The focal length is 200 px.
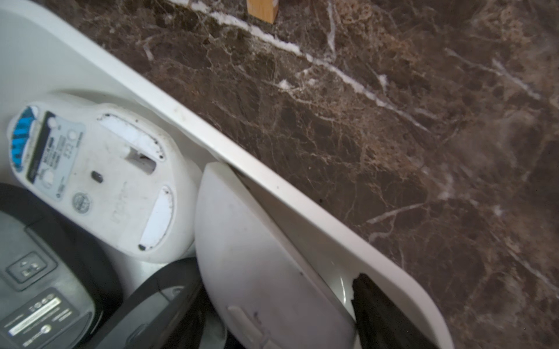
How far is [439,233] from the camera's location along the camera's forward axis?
0.467ft

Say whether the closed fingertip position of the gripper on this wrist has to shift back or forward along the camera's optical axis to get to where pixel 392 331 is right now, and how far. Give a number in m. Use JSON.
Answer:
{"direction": "back", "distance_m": 0.034}

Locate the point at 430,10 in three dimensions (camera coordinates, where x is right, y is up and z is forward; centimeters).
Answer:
(11.4, 11.4, 14.5)

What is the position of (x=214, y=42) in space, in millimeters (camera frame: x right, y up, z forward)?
(-44, 86, 136)

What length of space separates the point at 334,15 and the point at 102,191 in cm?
17.7

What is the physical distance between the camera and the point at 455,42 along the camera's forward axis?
14.6 cm

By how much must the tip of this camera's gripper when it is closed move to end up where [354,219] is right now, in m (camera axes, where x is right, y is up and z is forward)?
(0.054, 0.021, 0.044)

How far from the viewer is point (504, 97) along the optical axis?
0.484 feet

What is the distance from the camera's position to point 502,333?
0.144 metres

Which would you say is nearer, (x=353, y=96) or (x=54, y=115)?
(x=54, y=115)

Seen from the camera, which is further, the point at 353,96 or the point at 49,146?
the point at 353,96

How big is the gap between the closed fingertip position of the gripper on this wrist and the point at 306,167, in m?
0.072

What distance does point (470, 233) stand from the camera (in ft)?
0.472

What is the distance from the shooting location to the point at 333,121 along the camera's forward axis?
139mm

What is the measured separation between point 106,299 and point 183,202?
0.078m

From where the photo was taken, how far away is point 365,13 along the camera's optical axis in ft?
0.466

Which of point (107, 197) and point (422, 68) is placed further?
point (422, 68)

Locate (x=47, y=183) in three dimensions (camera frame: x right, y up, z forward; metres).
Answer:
(-0.115, -0.004, 0.098)

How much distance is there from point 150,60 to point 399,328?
0.612ft

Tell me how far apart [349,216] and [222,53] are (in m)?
0.139

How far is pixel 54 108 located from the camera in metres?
0.095

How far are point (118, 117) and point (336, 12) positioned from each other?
15.2 centimetres

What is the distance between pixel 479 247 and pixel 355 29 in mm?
175

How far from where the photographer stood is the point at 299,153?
13.7cm

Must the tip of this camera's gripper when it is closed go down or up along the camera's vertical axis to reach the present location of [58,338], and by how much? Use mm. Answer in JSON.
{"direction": "down", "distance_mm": 28}
